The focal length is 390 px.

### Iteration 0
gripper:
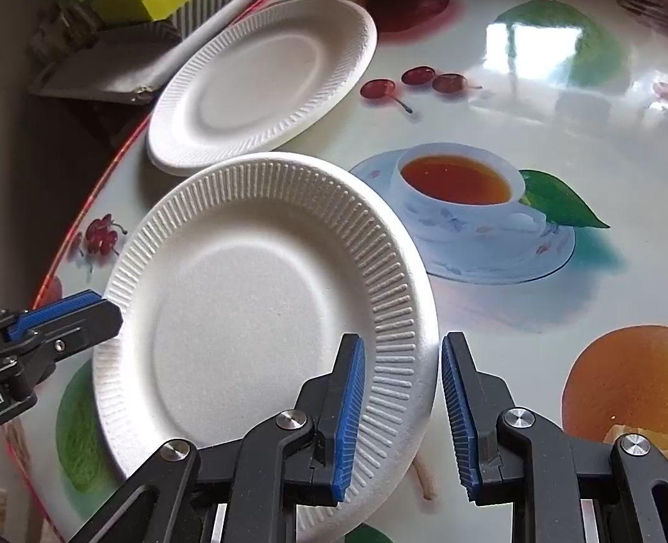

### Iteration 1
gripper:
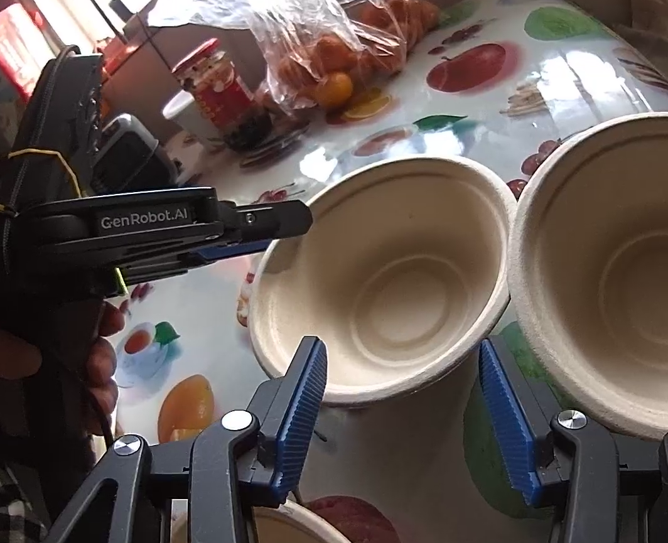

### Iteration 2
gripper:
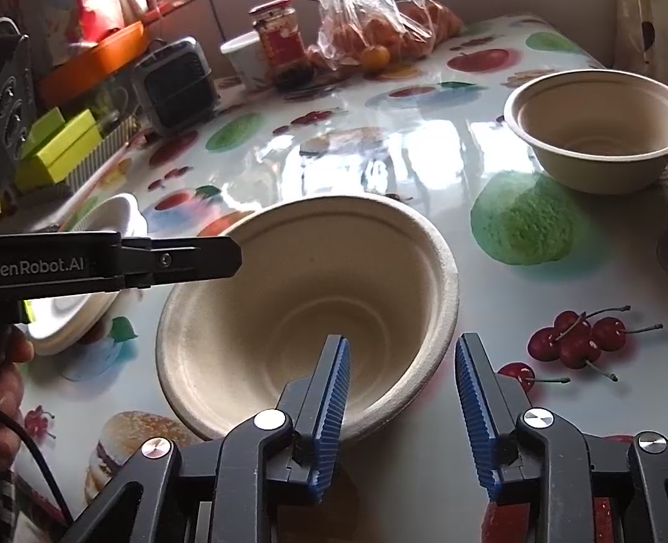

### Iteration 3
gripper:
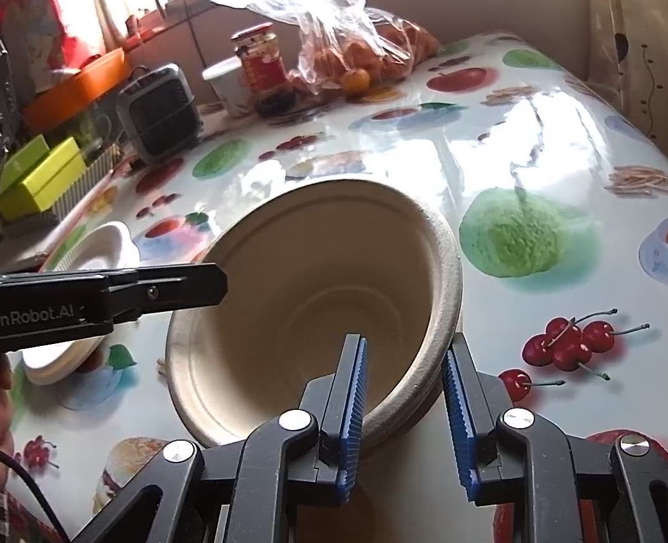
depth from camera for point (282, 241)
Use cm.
19.5

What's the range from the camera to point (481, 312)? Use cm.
19.8

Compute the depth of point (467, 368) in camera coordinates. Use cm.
9.8

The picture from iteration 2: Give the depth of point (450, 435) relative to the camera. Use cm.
14.9

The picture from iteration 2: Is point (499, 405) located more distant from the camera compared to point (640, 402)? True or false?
false

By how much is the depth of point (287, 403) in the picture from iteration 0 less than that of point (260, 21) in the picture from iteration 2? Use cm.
30.5

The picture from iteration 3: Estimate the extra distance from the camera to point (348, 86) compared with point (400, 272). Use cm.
32.2

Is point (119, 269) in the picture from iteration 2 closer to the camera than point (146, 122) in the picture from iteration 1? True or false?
true

